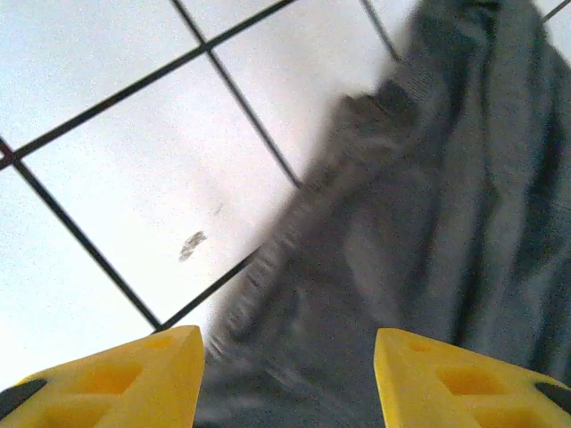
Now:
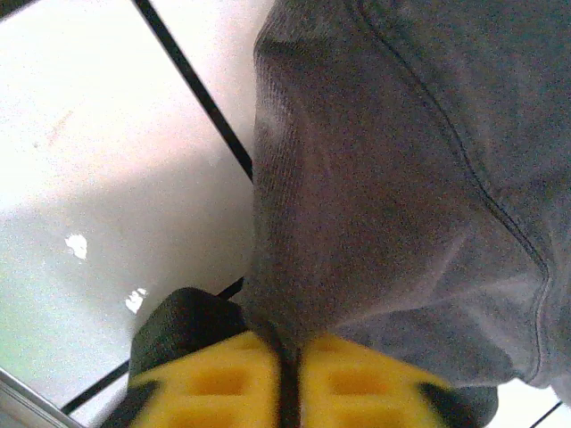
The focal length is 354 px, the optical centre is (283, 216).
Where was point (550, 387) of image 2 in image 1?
out of view
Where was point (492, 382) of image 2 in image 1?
out of view
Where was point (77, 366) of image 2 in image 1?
out of view
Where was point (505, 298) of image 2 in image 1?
out of view
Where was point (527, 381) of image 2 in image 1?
out of view
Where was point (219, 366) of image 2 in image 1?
on the gripper
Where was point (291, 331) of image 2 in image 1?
on the gripper
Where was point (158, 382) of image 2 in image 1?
on the gripper
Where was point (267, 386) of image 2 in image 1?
on the gripper
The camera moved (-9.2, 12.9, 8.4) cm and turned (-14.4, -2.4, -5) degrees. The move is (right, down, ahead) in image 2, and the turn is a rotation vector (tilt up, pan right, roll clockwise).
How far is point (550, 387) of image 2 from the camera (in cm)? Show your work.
In image 1: out of view, so can't triangulate
Estimated depth ≈ 20.6 cm
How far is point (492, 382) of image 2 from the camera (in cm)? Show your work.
In image 1: out of view, so can't triangulate
Estimated depth ≈ 17.4 cm
